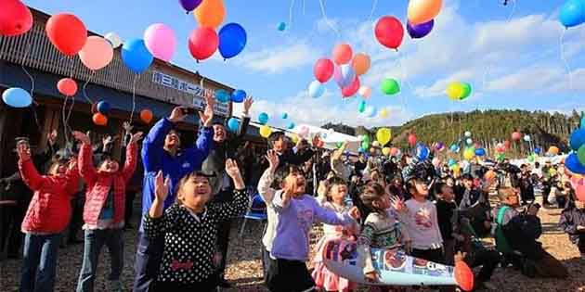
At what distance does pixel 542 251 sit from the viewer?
4.92 metres

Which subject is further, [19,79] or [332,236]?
[19,79]

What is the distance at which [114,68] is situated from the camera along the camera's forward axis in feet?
31.3

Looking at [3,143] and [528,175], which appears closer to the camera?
[3,143]

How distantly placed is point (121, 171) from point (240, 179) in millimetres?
1908

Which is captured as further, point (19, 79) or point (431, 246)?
point (19, 79)

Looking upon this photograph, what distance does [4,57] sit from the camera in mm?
6875

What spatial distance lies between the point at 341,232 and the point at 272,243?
2.94 ft

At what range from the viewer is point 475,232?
6371 millimetres

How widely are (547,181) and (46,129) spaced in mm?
17602

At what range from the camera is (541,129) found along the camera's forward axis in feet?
137

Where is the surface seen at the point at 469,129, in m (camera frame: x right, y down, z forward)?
(21.19, -2.00, 42.75)

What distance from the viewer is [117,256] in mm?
3561

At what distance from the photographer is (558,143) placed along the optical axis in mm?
37812

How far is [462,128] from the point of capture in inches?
1741

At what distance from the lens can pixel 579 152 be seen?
15.1 ft

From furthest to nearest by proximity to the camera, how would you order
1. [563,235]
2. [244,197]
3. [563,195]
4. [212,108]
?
1. [563,195]
2. [563,235]
3. [212,108]
4. [244,197]

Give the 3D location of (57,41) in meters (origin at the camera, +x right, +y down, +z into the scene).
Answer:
(-2.91, -1.30, 4.41)

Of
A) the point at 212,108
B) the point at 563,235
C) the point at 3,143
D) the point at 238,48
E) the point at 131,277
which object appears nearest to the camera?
the point at 212,108

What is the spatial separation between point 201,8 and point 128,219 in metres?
4.51

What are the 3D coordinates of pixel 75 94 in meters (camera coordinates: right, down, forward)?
(-4.52, -1.08, 7.45)

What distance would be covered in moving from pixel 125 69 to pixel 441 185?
348 inches

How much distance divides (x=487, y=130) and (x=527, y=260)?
131 feet
